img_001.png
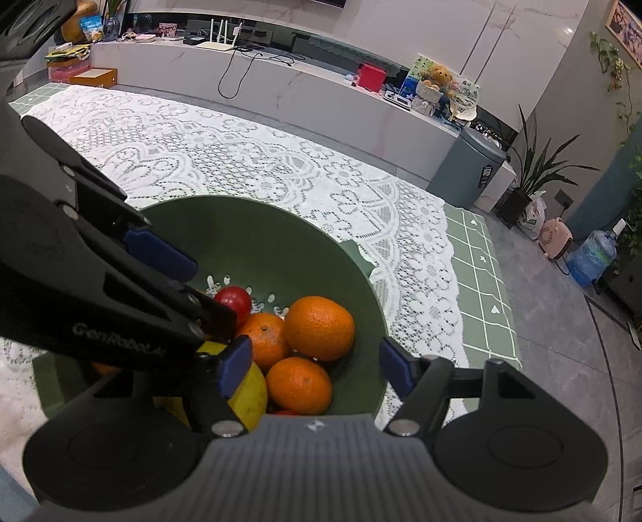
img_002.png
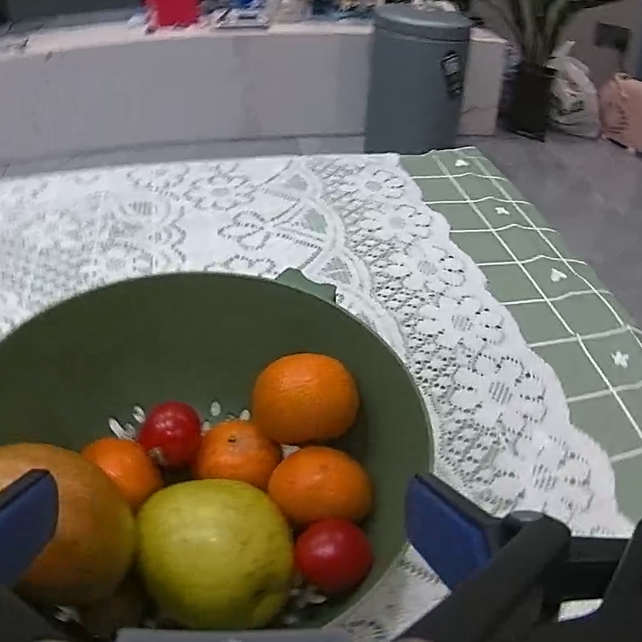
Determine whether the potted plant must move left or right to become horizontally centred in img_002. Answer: Left
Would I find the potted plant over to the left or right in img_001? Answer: Right
